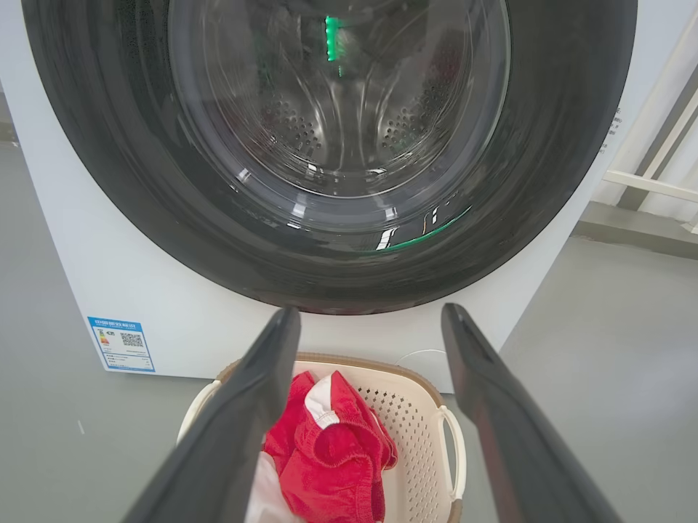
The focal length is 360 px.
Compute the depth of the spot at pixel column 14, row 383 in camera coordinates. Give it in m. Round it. 0.51 meters
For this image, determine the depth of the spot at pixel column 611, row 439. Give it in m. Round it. 0.63 meters
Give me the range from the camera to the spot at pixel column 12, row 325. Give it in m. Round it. 0.58 meters
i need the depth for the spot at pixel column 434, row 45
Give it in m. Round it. 0.34 meters
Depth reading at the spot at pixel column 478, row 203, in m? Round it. 0.39 meters
